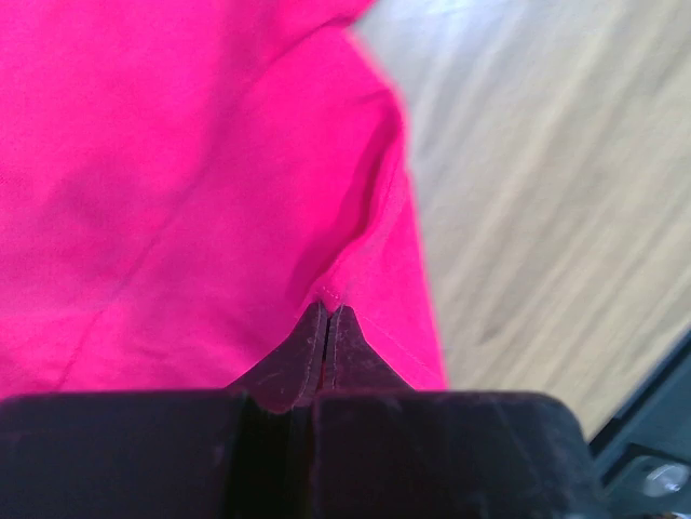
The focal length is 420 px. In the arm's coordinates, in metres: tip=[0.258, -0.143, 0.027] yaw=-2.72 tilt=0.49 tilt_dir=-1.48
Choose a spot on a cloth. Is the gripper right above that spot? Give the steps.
Cloth: pixel (205, 181)
Where the gripper would land: (328, 300)
Offset right in the picture ≈ -0.037 m
Offset up in the picture ≈ 0.046 m
Picture right, in the arm's axes = (cos(yaw), sin(yaw)) = (cos(-2.72), sin(-2.72)) = (-0.912, -0.409)
Picture up, in the arm's axes = (-sin(yaw), cos(yaw)) = (0.409, -0.912)
Move = offset right × picture right + offset up × picture up = -0.037 × (-0.912, -0.409) + 0.046 × (0.409, -0.912) = (0.053, -0.027) m
Target = tip + move = (0.258, -0.143) + (0.053, -0.027) = (0.311, -0.170) m
Distance to move = √(0.053² + (-0.027)²) = 0.059 m
Lined up (within 0.02 m)? 0.059 ≥ 0.02, so no
